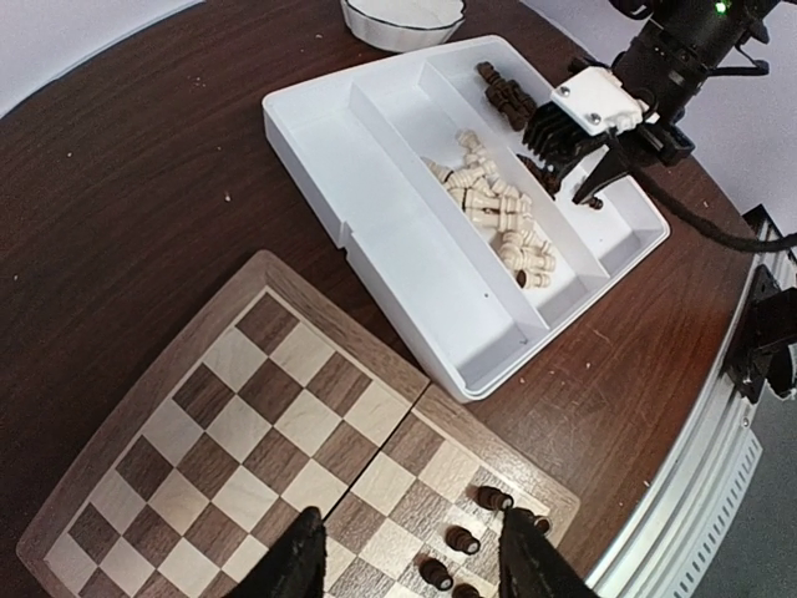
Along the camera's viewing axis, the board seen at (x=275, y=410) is 238 mm out.
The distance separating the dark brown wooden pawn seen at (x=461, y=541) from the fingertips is 153 mm.
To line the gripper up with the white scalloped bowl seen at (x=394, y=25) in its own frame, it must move 198 mm up.
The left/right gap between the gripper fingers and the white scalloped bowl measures 20 mm to the left.
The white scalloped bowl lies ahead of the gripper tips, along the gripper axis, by 365 mm.
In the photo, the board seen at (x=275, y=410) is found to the left of the gripper.
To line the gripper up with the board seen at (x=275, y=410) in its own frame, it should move 83 mm to the left and 66 mm down.
